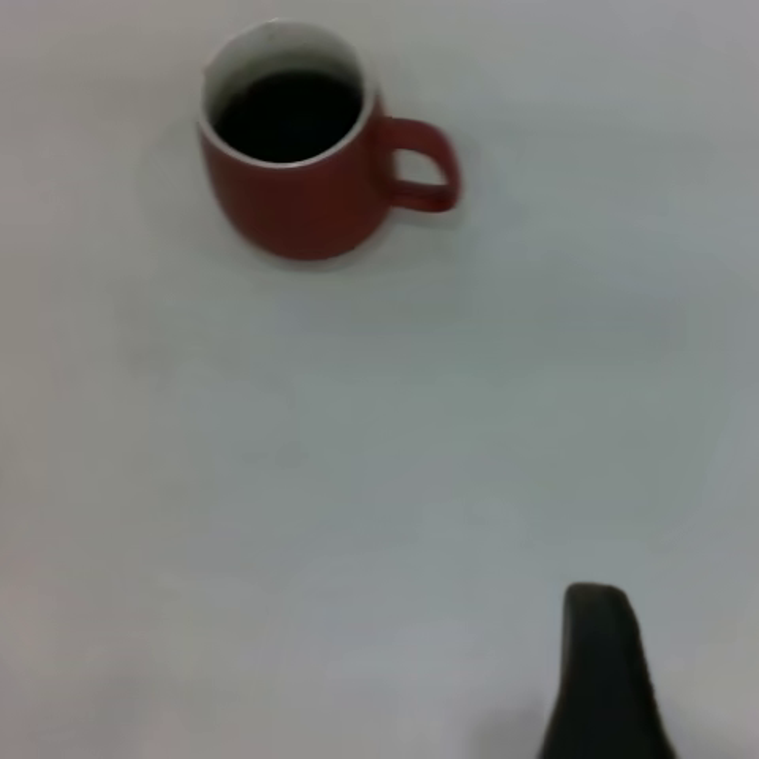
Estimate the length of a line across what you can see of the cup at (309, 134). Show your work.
Real span ≈ 9.0 cm
Edge pixels: (209, 176), (383, 104)
Span in pixels = sqrt((383 - 209)^2 + (176 - 104)^2) = 188 px
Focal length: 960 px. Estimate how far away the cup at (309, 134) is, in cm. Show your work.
Depth = focal length * real span / span in pixels = 960 * 9.0 / 188 = 46.0 cm
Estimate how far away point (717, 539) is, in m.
0.454
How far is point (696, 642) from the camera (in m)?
0.437
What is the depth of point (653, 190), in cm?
52.0
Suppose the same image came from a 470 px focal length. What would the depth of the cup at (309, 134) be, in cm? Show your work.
Depth = focal length * real span / span in pixels = 470 * 9.0 / 188 = 22.5 cm
